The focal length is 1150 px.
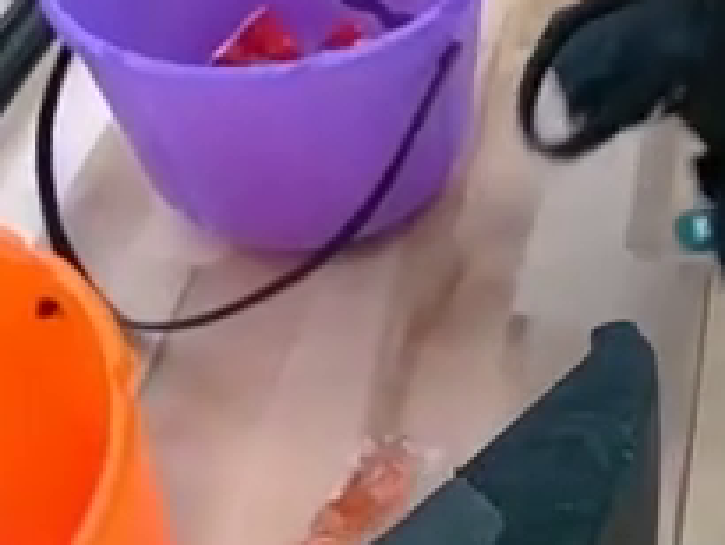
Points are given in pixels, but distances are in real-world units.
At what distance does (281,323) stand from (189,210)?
0.065 metres

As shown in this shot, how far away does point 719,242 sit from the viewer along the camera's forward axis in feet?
1.200

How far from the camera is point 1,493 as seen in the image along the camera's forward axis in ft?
1.555

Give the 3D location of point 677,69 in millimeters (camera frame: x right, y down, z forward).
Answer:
(104, -68, 368)

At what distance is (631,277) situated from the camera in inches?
20.45

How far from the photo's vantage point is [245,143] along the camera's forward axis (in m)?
0.464

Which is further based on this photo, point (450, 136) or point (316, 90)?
point (450, 136)

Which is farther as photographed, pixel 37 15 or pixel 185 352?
pixel 37 15

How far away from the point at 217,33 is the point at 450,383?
21.3 cm

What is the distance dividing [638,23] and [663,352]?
0.168 meters

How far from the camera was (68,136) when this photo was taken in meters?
0.608

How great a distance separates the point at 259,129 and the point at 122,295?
5.01 inches

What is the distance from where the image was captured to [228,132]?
0.460 metres

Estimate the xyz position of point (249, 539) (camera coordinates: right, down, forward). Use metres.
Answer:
(-0.039, 0.100, 0.468)

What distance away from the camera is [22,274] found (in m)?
0.396

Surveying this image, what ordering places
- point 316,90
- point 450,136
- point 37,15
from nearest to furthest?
1. point 316,90
2. point 450,136
3. point 37,15

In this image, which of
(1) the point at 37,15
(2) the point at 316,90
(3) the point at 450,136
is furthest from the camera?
(1) the point at 37,15

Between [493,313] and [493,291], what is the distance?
0.038ft

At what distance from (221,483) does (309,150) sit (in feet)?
0.443

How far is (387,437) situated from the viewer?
1.594ft

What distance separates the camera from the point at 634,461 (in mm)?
79

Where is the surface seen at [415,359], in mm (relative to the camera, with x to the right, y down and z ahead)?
(25, 37, 507)
